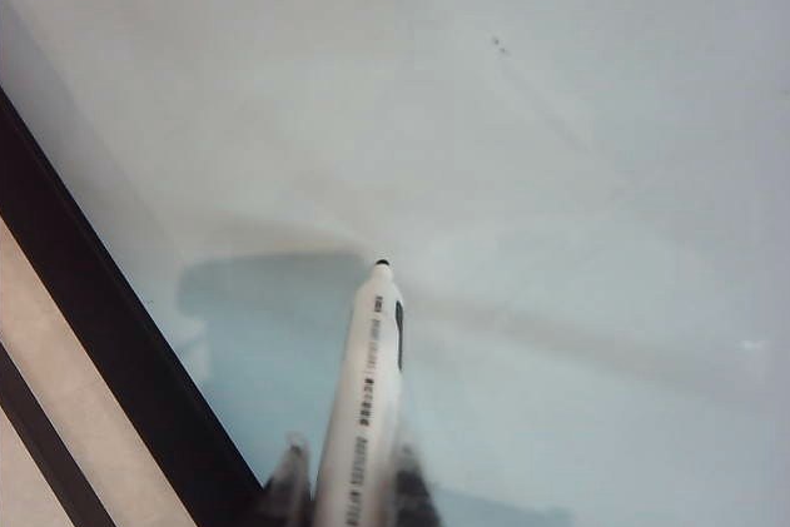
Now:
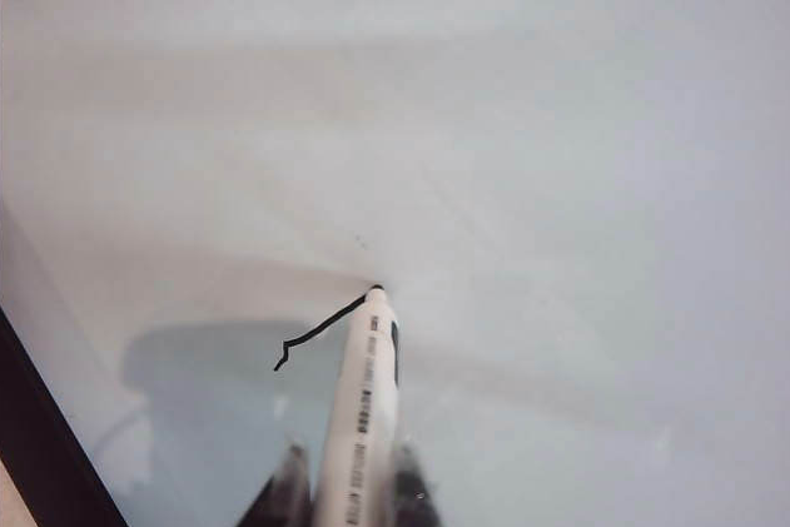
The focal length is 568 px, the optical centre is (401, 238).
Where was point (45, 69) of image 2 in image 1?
out of view
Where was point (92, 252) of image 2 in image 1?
[164, 114]
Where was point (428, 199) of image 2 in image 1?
out of view
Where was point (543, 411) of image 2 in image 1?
[758, 251]
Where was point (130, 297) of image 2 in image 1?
[209, 161]
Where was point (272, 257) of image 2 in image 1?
[376, 89]
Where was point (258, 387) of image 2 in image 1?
[358, 252]
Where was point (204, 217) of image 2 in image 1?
[291, 49]
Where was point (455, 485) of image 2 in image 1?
[612, 353]
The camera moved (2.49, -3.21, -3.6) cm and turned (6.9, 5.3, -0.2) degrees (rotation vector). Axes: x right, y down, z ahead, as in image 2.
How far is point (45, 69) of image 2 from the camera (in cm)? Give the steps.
Match in image 1: out of view, so can't triangulate
Depth ~ 27.5 cm
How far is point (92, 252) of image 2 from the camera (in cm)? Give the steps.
Match in image 1: (164, 114)
Lens distortion: small
Corrected for the turn = (164, 114) rotated by (-6.9, -5.3, 0.2) degrees = (105, 179)
Disparity in y = 179 - 252 = -73 px
Pixels from centre = 179 - 238 = -59 px
Depth = (focal length * move down - pixels from centre * move ahead) / disparity = (568 * (-3.21) - (-59) * (-3.6)) / (-73) = (-1823.28 - 212.4) / (-73) = -2035.68 / (-73) = 27.9 cm
